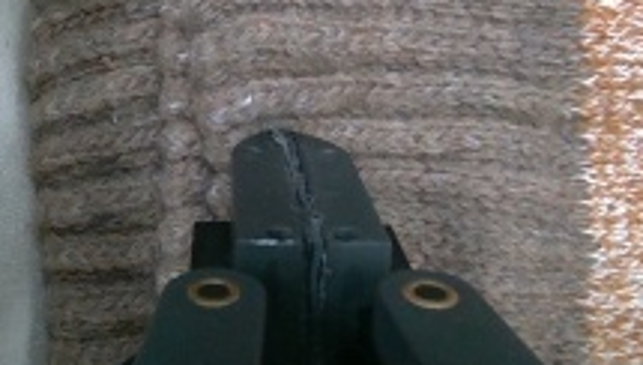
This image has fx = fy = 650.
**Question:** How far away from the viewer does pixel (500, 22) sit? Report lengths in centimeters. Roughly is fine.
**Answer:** approximately 13 cm

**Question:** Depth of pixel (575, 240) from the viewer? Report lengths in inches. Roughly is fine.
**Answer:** approximately 5 in

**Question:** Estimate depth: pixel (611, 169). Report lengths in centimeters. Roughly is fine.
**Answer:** approximately 14 cm

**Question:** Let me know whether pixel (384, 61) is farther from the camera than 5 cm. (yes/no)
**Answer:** yes

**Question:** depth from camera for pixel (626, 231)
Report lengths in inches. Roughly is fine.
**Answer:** approximately 5 in

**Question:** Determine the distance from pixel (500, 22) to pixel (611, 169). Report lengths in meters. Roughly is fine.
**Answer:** approximately 0.04 m

